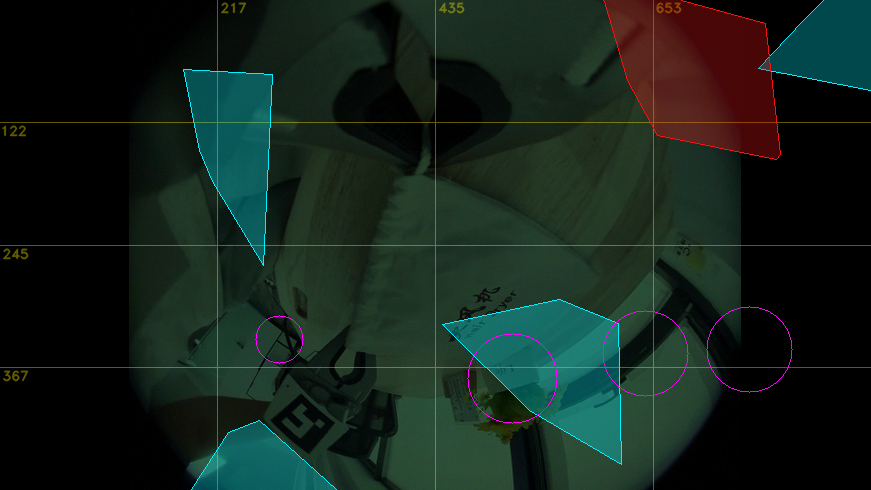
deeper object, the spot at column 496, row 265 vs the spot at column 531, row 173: The spot at column 496, row 265.
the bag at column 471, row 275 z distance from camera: 13.6 centimeters.
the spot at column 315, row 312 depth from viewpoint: 20.2 centimeters.
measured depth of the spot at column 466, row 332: 17.7 centimeters.
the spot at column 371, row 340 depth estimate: 14.6 centimeters.
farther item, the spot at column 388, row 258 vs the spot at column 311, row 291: The spot at column 311, row 291.
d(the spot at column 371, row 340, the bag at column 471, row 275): 14.1 centimeters.
